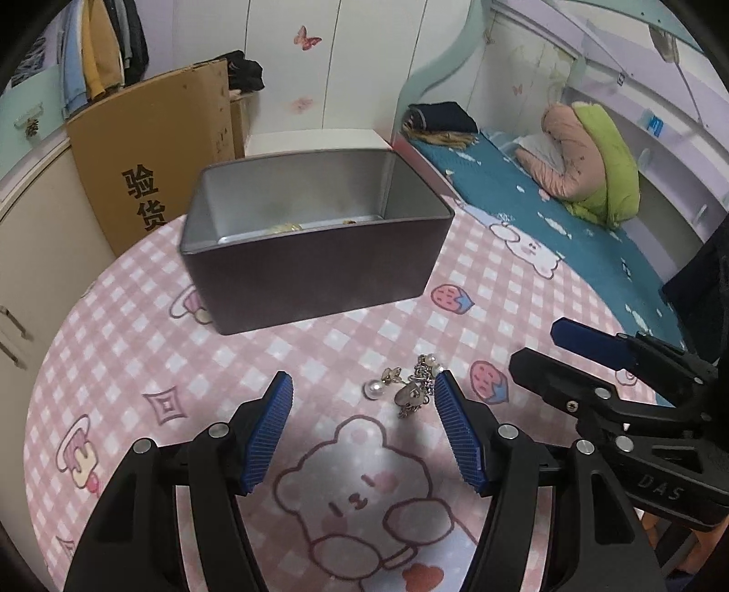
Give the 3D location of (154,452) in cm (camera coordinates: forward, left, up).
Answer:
(5.7, 6.2, -4.4)

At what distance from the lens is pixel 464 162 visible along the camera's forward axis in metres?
1.072

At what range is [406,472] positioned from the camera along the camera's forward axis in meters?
0.125

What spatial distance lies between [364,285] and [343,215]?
0.315 feet

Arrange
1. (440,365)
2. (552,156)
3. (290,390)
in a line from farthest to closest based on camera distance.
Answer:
(552,156) → (440,365) → (290,390)

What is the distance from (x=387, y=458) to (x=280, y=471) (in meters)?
0.054

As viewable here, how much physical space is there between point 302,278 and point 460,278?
0.419 ft

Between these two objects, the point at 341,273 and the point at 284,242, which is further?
the point at 341,273

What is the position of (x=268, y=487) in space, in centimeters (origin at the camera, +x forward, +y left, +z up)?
(11.1, 4.8, -8.9)

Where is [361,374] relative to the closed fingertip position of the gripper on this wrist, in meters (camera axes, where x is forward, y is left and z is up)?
(0.025, 0.002, -0.004)

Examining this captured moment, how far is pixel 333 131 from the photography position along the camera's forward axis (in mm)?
1206

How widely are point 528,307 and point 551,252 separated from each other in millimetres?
107

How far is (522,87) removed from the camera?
1.126 m

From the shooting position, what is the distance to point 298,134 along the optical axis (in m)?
1.144

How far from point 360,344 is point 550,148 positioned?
1.503m

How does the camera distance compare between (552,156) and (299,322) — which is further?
(552,156)

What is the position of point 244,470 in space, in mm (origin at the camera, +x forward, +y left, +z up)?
(62, 33, -45)

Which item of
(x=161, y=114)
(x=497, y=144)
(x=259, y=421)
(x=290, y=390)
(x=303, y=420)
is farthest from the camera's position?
(x=497, y=144)

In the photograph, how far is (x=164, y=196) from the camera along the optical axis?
602mm

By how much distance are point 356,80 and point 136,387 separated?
58.13 inches

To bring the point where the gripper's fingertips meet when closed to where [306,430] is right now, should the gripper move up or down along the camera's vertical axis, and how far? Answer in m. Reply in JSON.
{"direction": "down", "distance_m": 0.030}

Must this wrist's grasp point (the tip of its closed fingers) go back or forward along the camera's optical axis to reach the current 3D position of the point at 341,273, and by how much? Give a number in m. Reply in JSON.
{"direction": "forward", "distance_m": 0.019}

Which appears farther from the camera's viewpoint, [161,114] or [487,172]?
[487,172]

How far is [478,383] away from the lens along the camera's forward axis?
160 millimetres

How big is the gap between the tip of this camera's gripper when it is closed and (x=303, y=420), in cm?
4.1

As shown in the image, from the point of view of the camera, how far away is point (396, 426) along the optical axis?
14.0 cm

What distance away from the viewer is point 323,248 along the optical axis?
5.14 inches
